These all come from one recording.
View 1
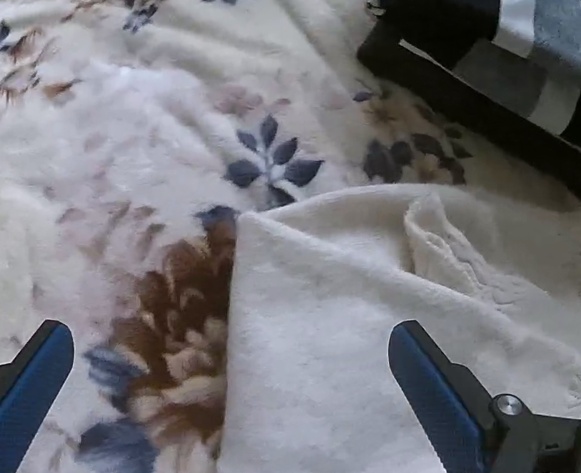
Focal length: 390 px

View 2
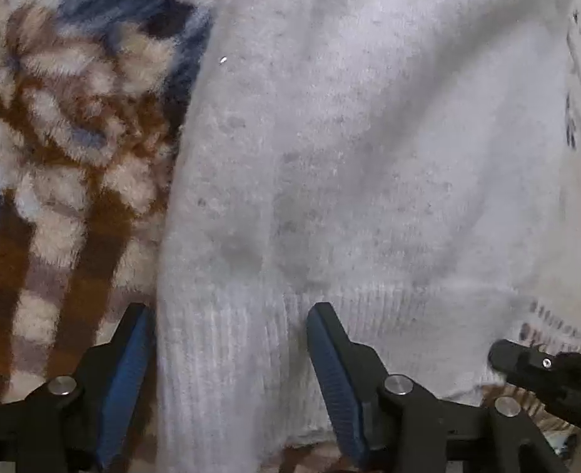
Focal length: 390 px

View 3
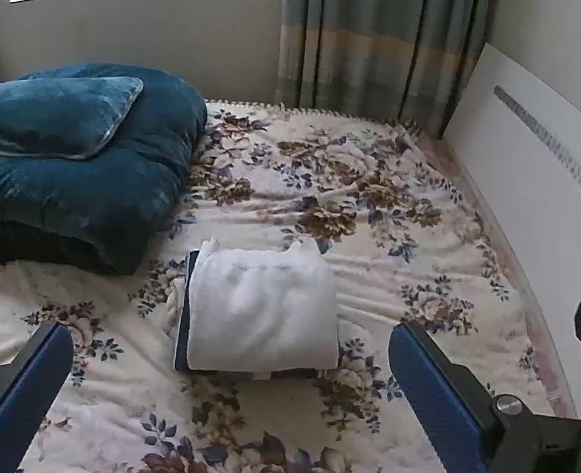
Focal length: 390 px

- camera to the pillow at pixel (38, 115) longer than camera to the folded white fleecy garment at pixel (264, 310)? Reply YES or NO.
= YES.
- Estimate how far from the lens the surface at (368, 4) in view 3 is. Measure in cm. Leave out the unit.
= 129.0
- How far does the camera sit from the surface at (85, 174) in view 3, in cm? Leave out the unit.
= 74.1
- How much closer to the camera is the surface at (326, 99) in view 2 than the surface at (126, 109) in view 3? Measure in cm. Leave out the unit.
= 79.5
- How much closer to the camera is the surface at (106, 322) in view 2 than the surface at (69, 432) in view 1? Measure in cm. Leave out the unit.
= 2.5
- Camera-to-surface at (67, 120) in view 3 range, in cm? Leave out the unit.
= 81.3
